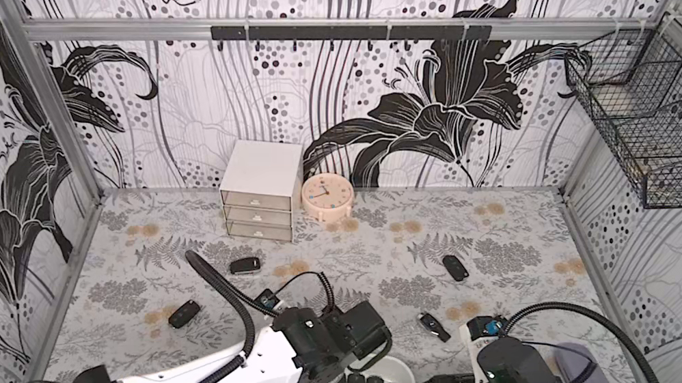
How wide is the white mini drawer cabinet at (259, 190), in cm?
16.8
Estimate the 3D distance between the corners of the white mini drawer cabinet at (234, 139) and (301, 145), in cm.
15.2
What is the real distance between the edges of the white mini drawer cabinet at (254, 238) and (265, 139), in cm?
23.0
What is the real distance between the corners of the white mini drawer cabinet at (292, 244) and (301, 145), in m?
0.226
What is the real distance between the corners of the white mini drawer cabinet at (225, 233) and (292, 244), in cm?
15.9
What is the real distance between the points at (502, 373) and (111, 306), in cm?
77.4
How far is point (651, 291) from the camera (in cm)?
99.1
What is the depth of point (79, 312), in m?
1.025
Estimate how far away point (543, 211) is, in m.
1.190
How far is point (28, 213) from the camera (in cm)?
99.7
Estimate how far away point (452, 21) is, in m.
0.945
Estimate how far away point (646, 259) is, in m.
1.010
